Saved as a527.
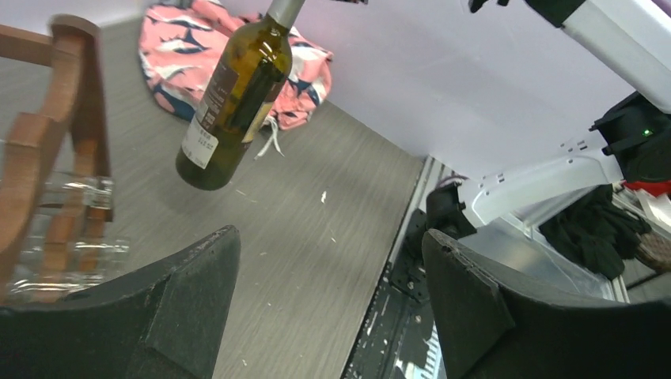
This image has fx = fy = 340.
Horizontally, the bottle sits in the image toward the left.
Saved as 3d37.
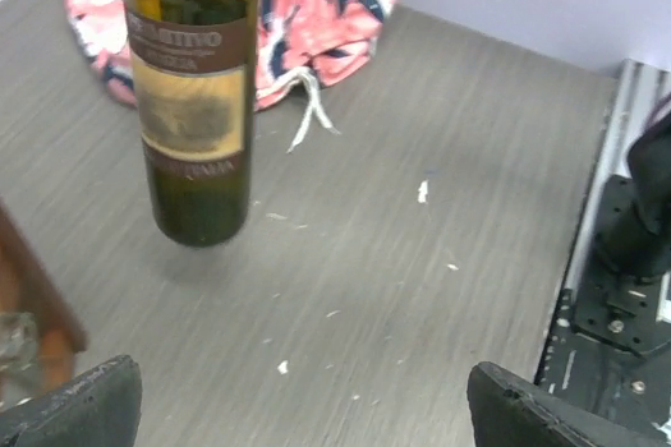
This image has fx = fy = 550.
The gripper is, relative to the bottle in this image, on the right.
